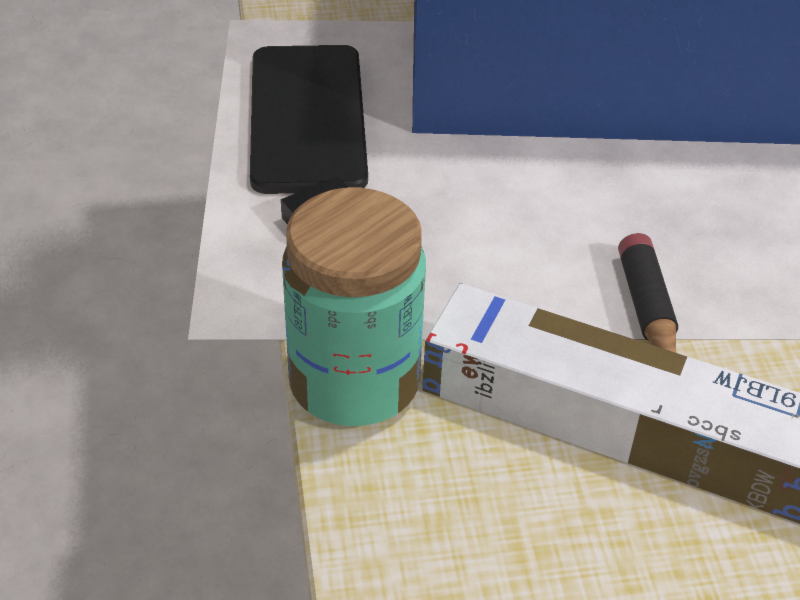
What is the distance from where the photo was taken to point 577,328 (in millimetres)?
600

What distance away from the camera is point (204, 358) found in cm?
145.8

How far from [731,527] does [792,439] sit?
0.049 meters

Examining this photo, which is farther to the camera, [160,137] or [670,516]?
[160,137]

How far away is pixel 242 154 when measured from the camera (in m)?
0.748

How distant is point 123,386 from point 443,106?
0.785 metres

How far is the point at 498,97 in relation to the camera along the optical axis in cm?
74.7

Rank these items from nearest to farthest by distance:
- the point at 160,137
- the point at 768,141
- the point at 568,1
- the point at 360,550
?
the point at 360,550 < the point at 568,1 < the point at 768,141 < the point at 160,137

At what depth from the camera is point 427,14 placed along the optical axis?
2.320 feet

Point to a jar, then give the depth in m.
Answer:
[354, 305], 0.540 m

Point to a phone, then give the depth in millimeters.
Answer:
(306, 118), 761 millimeters

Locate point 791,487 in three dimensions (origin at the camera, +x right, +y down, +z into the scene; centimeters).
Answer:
(17.4, 8.3, 55.5)

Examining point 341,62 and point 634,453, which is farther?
point 341,62

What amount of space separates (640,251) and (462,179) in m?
0.123

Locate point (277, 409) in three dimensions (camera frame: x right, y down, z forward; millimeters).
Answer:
(-138, 123, 1406)

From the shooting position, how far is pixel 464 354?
0.588 metres

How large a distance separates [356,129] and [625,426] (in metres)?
0.275

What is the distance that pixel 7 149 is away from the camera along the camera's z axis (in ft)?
5.651

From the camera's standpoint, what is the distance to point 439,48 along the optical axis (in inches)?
28.47
